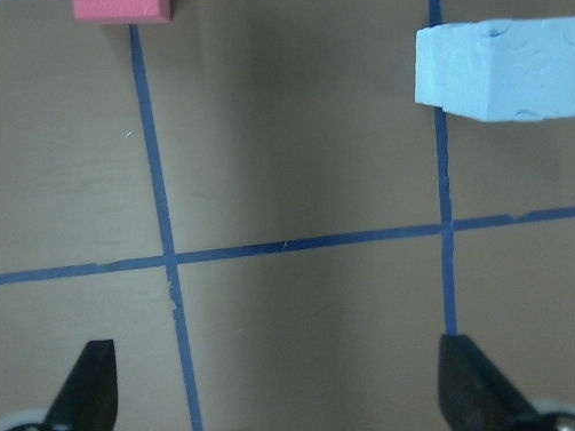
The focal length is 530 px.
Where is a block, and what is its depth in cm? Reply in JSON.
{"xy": [493, 70], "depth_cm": 31.9}
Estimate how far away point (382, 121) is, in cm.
43.9
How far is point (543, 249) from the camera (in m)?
0.459
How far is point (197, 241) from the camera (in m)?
0.457
